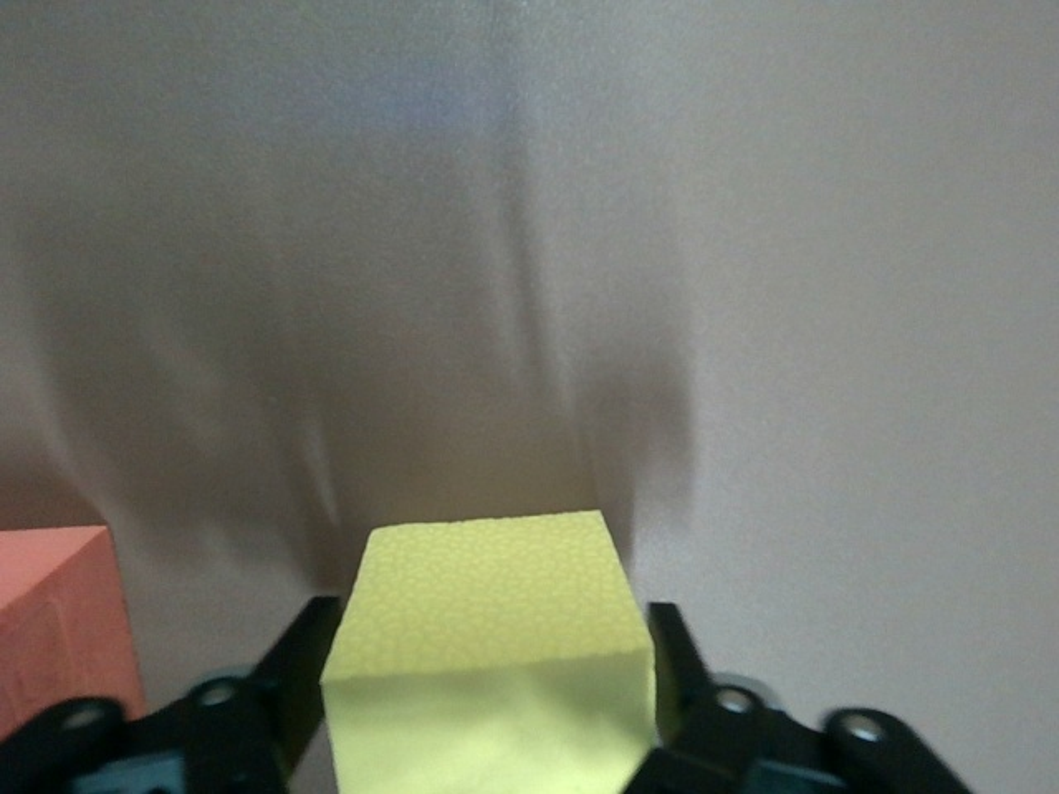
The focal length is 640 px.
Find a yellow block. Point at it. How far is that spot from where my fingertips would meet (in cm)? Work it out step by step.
Where the fingertips would meet: at (494, 646), depth ≈ 16.4 cm
Yellow block: at (490, 665), depth ≈ 11.2 cm
Ahead = object depth - fingertip depth = 11.2 - 16.4 = -5.2 cm
Right of the fingertips ≈ 0.3 cm
Down from the fingertips ≈ -1.6 cm
Distance = sqrt(ahead^2 + right^2 + down^2) = sqrt((-5.2)^2 + 0.3^2 + (-1.6)^2) = 5.4 cm
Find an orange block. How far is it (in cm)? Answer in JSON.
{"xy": [63, 619], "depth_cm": 14.1}
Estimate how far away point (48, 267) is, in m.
0.142
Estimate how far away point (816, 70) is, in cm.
14.5
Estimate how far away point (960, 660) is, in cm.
18.9
